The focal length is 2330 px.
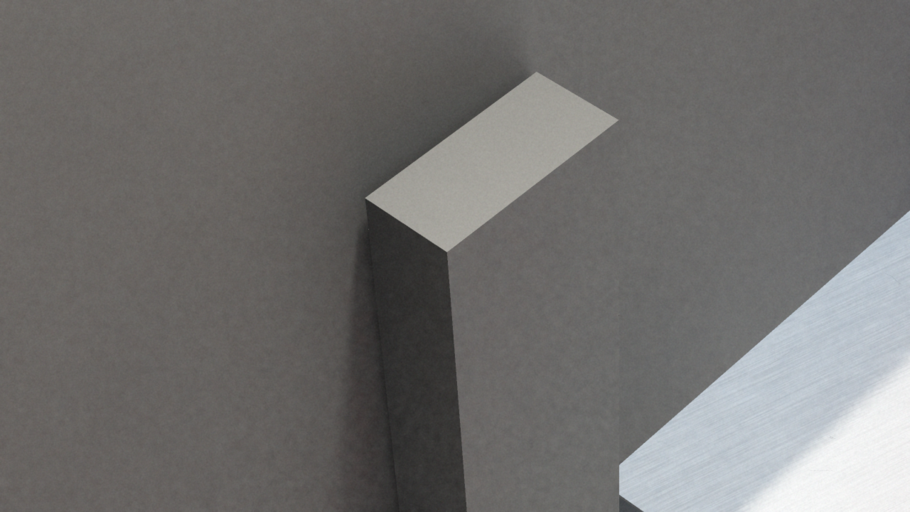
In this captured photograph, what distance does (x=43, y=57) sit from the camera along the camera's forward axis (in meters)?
0.41

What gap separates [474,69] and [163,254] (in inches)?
3.55

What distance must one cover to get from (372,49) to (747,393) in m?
0.38

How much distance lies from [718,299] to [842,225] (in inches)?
2.41

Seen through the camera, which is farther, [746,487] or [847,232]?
[746,487]

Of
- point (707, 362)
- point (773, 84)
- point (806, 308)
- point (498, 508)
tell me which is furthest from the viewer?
point (806, 308)

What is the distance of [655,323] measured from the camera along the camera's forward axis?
2.107 ft

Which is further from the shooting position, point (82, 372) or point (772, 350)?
point (772, 350)

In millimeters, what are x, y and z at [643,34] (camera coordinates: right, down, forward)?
(46, -54, 562)

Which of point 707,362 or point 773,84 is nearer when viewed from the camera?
point 773,84

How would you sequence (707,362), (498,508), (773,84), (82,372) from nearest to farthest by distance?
1. (82,372)
2. (498,508)
3. (773,84)
4. (707,362)

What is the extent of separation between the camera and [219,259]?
481mm

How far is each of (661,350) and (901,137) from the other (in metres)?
0.11

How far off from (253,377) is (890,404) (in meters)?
0.37

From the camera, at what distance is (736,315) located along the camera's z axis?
678 mm

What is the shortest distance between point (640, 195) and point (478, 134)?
93 mm

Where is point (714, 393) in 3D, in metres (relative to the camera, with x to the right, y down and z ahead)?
(0.093, 0.049, 0.830)

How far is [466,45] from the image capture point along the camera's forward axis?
0.51m

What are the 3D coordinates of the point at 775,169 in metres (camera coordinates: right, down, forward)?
(0.090, -0.024, 0.651)

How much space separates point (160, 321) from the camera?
0.48m

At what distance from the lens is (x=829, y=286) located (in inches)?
34.00

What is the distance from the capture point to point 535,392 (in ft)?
1.81

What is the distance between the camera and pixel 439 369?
52.6cm
